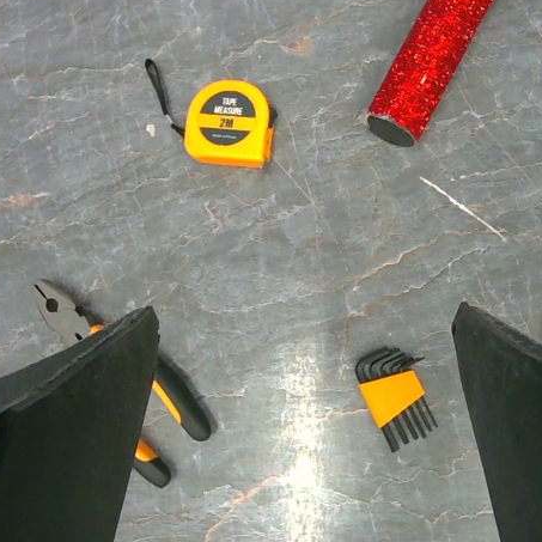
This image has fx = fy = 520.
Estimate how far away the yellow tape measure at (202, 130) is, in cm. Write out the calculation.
Actual span: about 5.6 cm
Opposite edges: (196, 159), (214, 82)
Span in the image = sqrt((214 - 196)^2 + (159 - 82)^2) = 79 px
Depth = focal length * actual span / span in the image = 520 * 5.6 / 79 = 36.9 cm
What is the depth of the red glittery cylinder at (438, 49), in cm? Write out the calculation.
Actual span: about 3.8 cm
Opposite edges: (408, 33), (460, 61)
Span in the image = sqrt((460 - 408)^2 + (61 - 33)^2) = 59 px
Depth = focal length * actual span / span in the image = 520 * 3.8 / 59 = 33.5 cm
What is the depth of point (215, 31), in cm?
39.0
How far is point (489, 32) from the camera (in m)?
0.360
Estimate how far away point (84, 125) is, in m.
0.392
